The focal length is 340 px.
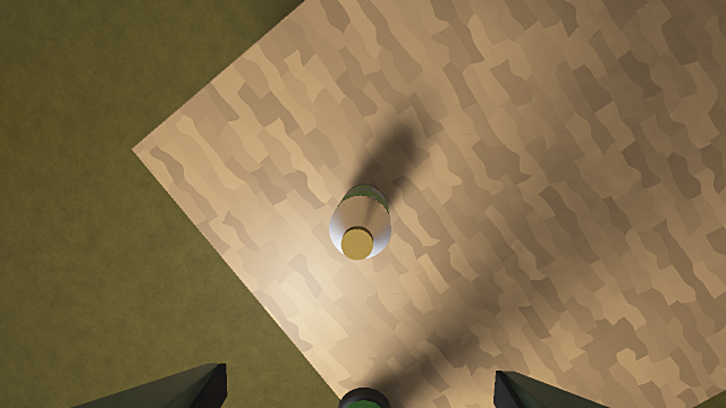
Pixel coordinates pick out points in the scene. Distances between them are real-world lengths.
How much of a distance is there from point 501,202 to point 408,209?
0.449 ft

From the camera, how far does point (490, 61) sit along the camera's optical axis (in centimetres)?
46.3

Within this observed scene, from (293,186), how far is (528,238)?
0.360 metres

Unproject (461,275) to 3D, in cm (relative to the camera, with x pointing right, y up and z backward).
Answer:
(15.1, -11.1, -51.8)

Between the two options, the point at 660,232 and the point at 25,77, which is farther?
the point at 25,77

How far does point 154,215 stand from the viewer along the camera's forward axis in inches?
47.77

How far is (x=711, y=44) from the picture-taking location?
44.9cm

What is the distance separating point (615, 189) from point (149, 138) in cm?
68.8

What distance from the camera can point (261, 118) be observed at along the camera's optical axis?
489mm

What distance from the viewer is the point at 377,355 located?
54.7cm

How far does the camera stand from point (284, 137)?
0.492 metres

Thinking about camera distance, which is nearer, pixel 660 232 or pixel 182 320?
pixel 660 232

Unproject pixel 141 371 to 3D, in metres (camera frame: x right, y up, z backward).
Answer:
(-0.874, -0.659, -1.326)

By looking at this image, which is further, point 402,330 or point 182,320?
point 182,320

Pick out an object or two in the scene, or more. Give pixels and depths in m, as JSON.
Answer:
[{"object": "bottle", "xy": [359, 218], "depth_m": 0.339}]

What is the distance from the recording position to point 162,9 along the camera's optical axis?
3.582 feet

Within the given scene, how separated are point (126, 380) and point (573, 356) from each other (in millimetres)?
1572

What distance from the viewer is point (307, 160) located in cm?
49.7
